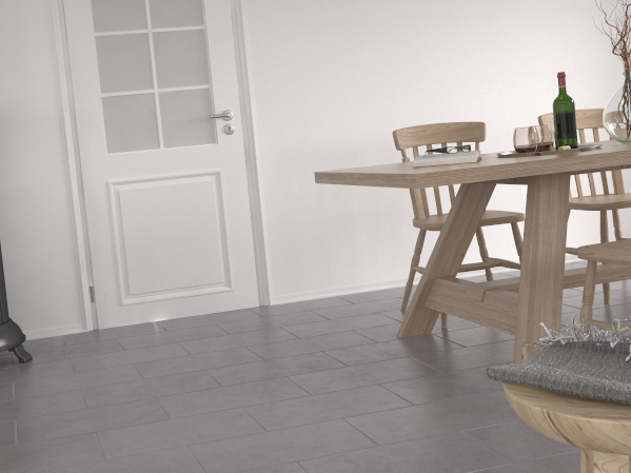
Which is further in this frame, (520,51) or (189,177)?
(520,51)

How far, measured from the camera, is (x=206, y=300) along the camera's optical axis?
16.5ft

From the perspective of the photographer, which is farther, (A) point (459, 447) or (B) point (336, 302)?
(B) point (336, 302)

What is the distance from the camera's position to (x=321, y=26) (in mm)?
5117

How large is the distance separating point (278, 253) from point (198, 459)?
2.48 meters

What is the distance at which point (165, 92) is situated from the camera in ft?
16.1

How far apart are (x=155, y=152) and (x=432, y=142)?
144 centimetres

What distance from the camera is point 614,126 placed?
376cm

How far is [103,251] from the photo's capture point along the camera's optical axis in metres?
4.83

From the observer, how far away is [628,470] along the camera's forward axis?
1383 millimetres

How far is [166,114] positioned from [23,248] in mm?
1023

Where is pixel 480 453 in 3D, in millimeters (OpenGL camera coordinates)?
(445, -587, -2607)

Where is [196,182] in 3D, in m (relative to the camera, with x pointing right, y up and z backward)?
(-0.64, 0.29, -4.96)

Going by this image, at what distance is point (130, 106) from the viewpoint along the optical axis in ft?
15.9

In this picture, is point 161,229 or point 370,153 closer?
point 161,229

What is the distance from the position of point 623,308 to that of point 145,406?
87.8 inches

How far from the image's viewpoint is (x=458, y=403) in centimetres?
307

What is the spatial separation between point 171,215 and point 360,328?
125 cm

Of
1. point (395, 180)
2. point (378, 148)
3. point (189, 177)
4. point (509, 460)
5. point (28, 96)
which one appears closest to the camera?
point (509, 460)

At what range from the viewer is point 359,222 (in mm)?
5275

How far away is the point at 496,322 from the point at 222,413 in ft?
3.49

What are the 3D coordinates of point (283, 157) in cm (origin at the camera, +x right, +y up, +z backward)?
(-17, 43, -510)

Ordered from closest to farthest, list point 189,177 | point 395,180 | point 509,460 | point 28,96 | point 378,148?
point 509,460 → point 395,180 → point 28,96 → point 189,177 → point 378,148
